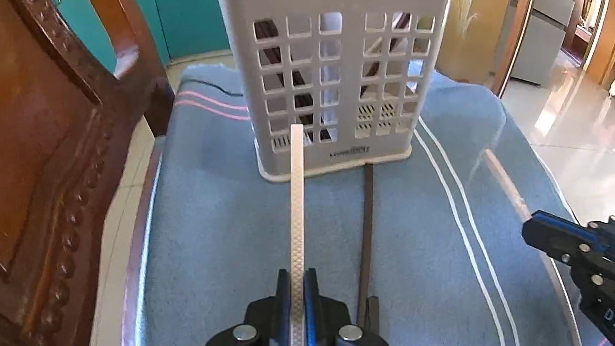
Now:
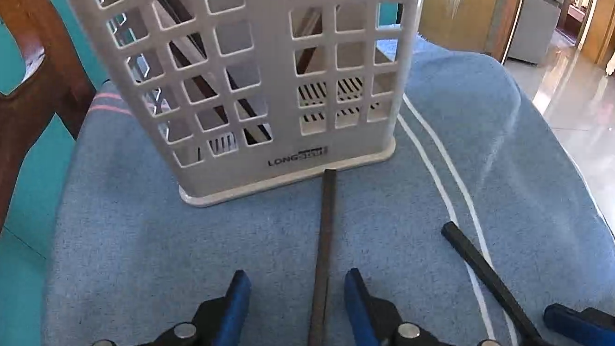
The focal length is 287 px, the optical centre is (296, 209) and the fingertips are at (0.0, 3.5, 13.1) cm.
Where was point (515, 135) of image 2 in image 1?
[497, 147]
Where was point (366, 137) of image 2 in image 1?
[394, 142]
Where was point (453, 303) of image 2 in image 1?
[457, 267]
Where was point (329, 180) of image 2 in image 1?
[369, 170]
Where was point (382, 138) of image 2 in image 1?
[403, 144]
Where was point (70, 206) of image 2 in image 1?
[167, 175]
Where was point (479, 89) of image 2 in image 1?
[473, 113]
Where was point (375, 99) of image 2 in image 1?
[402, 118]
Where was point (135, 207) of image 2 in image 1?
[224, 179]
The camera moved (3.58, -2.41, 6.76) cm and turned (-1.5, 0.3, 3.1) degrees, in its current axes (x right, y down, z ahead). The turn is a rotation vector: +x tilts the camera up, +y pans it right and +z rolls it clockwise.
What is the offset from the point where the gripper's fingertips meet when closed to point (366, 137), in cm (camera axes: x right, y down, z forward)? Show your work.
In image 1: (394, 142)
Lens distortion: too large to triangulate
Depth by eye: about 14.3 cm
Right of the camera: about 3.7 cm
Down from the camera: about -3.8 cm
Offset = (right, down, depth) - fingertips = (3.7, -3.8, 14.3) - (0.0, 3.5, 13.1) = (3.7, -7.3, 1.2) cm
If I closed now, would that point be between the fingertips? no
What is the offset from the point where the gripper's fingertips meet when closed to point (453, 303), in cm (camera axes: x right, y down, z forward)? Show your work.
In image 1: (457, 267)
Lens distortion: too large to triangulate
Depth by eye: about 11.2 cm
Right of the camera: about 7.2 cm
Down from the camera: about 4.3 cm
Offset = (right, down, depth) - fingertips = (7.2, 4.3, 11.2) - (0.0, 3.5, 13.1) = (7.2, 0.8, -1.9) cm
If I closed now, would that point be between the fingertips? no
